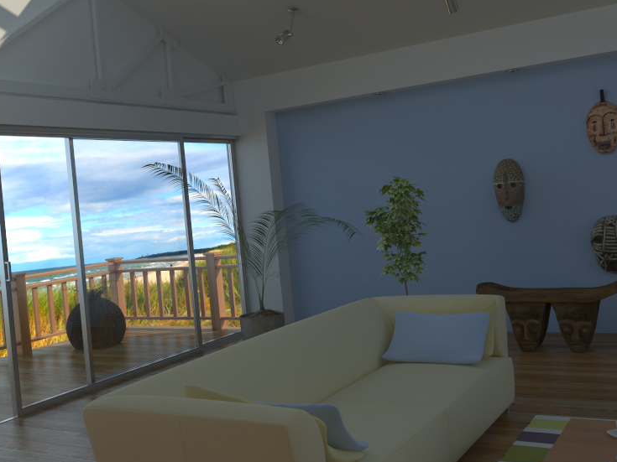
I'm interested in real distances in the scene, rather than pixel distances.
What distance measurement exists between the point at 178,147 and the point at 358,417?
4105 mm

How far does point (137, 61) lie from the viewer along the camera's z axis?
623cm

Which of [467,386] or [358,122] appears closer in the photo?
[467,386]

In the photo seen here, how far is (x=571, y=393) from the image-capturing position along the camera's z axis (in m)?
4.52

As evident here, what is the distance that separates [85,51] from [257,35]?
5.09 ft

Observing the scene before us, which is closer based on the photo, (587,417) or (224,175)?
(587,417)

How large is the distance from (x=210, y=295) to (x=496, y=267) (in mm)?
2626

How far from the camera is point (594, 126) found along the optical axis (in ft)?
19.7

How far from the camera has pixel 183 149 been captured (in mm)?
6719

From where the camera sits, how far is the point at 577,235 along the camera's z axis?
20.2 feet

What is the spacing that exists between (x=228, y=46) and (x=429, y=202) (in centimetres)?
232

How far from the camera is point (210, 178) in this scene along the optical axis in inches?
282

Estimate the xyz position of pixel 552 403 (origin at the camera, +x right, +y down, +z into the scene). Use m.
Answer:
(1.39, 0.98, 4.35)

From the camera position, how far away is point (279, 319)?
6.17 meters

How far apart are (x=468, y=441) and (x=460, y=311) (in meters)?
0.89

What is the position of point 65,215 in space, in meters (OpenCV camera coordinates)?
(-1.82, -0.11, 5.50)

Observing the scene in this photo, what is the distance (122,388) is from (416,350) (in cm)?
180

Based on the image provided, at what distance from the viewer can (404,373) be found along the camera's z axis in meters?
3.85

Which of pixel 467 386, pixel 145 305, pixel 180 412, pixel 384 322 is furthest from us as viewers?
pixel 145 305

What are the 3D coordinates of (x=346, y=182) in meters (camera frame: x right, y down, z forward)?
(0.36, -0.47, 7.15)

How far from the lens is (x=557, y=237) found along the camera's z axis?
624 centimetres

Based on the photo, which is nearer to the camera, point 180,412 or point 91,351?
point 180,412

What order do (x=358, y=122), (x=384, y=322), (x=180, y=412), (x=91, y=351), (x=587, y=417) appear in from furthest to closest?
1. (x=358, y=122)
2. (x=91, y=351)
3. (x=384, y=322)
4. (x=587, y=417)
5. (x=180, y=412)
